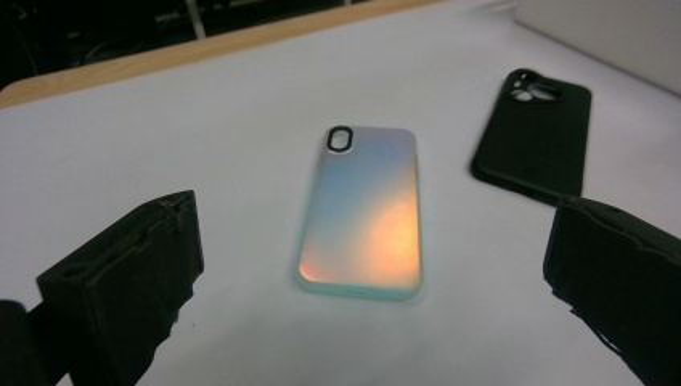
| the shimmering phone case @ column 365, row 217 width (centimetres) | 7.7 |
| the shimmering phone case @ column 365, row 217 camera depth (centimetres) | 23.6 |
